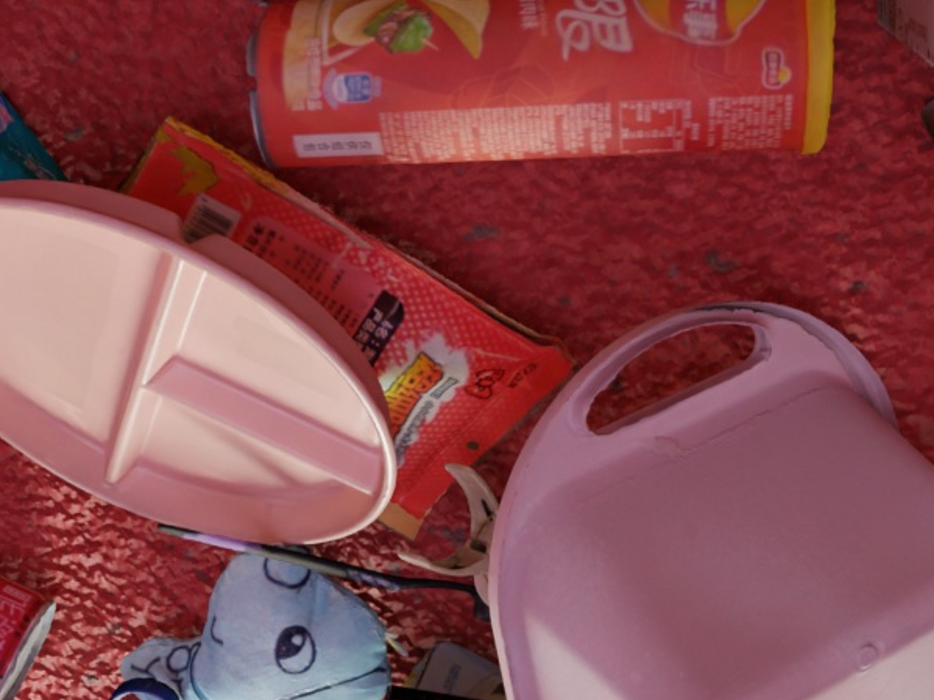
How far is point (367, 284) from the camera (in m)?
0.591
